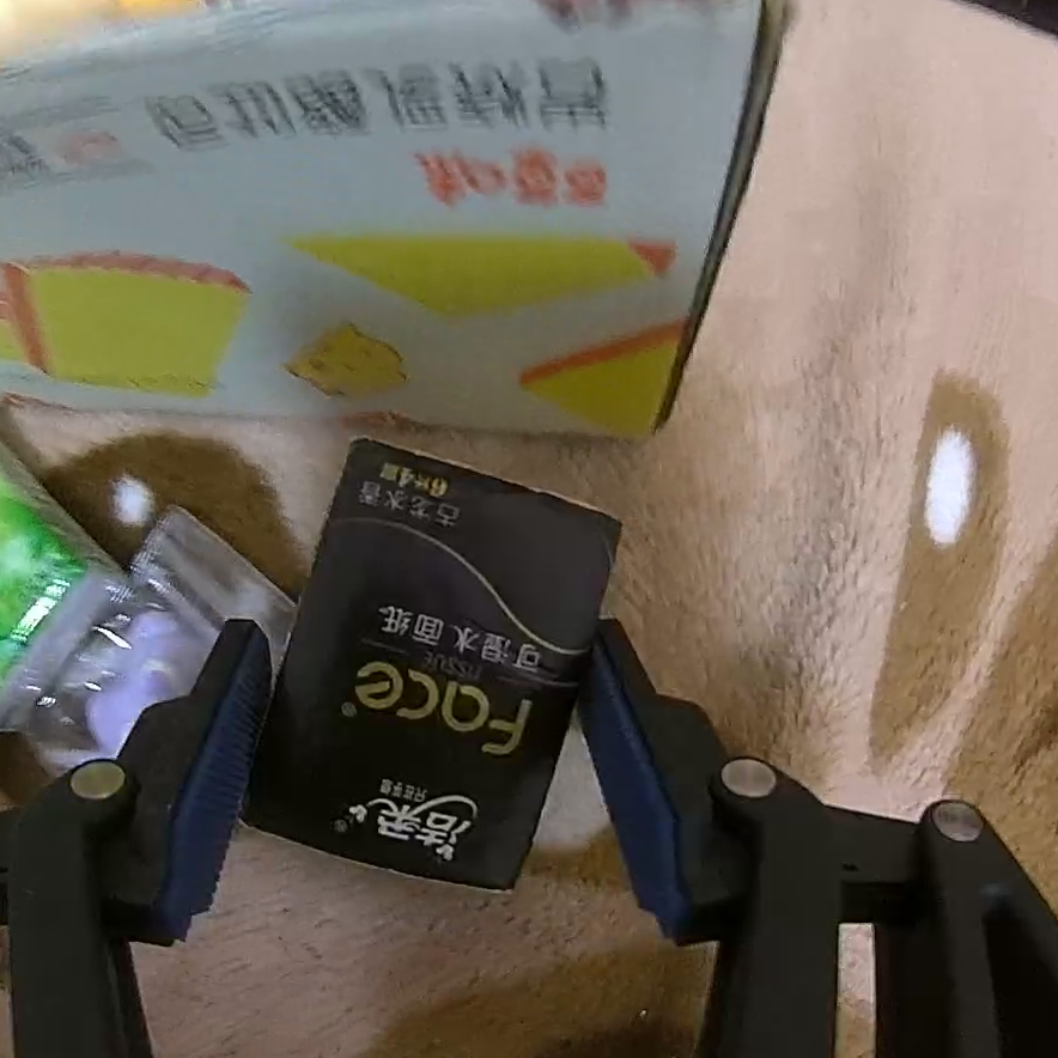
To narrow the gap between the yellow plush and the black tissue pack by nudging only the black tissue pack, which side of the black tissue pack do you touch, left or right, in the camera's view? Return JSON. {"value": "right"}
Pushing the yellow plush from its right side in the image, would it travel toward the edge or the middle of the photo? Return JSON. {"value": "the edge"}
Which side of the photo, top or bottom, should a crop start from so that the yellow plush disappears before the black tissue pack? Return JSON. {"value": "top"}
